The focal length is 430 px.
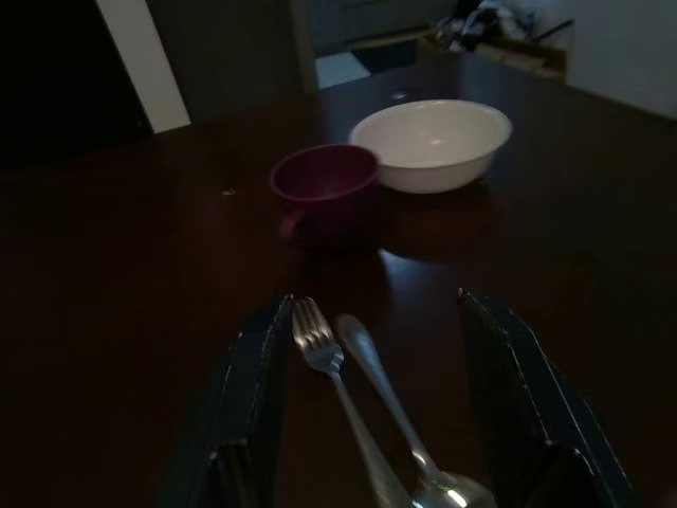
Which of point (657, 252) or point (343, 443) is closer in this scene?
point (343, 443)

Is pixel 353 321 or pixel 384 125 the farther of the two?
pixel 384 125

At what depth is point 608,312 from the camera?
27.4 centimetres

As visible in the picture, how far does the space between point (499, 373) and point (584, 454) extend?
0.021 metres

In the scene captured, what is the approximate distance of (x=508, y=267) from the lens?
32.1 cm

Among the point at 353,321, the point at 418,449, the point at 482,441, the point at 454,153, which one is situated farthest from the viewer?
the point at 454,153

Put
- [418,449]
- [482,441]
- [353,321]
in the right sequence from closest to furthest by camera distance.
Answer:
[482,441] → [418,449] → [353,321]

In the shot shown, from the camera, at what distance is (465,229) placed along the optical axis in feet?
1.195

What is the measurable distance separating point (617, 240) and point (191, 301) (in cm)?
33.3

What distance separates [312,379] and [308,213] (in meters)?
0.123

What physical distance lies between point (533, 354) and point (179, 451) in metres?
0.062

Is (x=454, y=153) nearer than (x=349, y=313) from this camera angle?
No

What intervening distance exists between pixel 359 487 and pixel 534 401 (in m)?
0.165

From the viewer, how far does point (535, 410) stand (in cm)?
6.9

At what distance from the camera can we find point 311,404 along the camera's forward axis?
0.815ft

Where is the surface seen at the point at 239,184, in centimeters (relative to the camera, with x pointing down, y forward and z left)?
(-7.7, 48.3, 11.4)

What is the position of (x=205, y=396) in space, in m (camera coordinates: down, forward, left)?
(0.024, 0.071, 0.023)

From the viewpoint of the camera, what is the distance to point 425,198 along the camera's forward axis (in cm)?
40.5

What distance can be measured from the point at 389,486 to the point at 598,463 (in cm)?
16.4

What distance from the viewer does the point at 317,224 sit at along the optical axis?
0.329m

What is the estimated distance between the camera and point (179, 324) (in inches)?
12.68

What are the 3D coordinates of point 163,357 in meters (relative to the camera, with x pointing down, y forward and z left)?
(0.072, 0.299, 0.124)

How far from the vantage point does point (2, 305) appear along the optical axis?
37.4 centimetres
